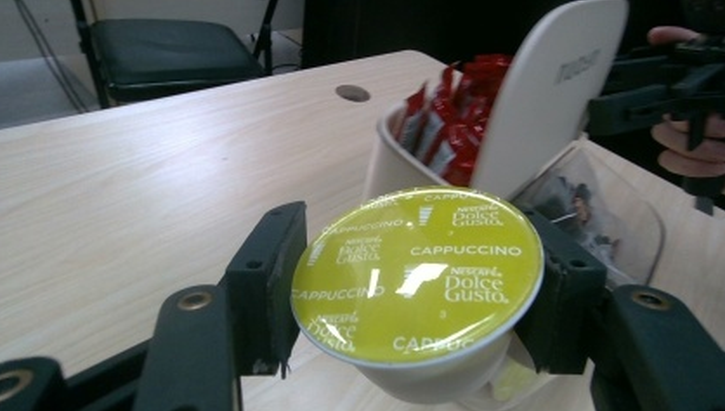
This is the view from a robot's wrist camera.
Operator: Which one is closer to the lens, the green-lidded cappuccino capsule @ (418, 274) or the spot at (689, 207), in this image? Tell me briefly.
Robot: The green-lidded cappuccino capsule @ (418, 274) is in front.
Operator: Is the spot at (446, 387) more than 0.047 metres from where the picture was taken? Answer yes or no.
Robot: yes
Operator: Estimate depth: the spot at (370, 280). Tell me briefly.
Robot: I'd estimate 0.078 metres.
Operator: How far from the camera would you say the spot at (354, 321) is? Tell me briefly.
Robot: It's about 0.072 metres away.
